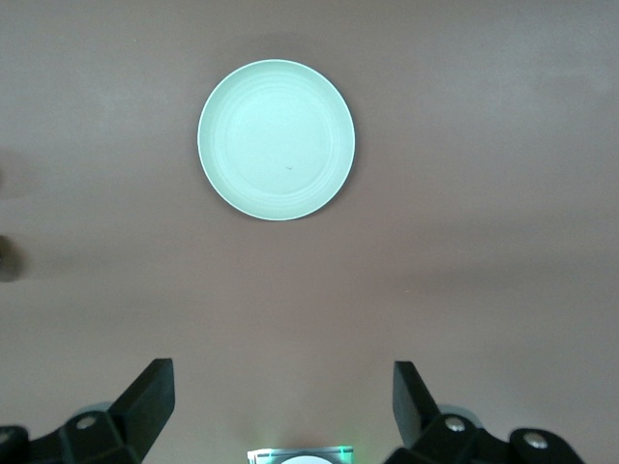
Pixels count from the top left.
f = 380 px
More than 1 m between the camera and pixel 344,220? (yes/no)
No

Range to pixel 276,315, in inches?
24.5 in, roughly.

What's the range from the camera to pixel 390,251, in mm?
It's 598 mm away.

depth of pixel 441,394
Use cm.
The camera is 65.6 cm from pixel 441,394.

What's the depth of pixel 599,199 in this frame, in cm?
Somewhere near 58.0 cm.

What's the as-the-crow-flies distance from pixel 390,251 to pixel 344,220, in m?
Straight line: 0.089 m.

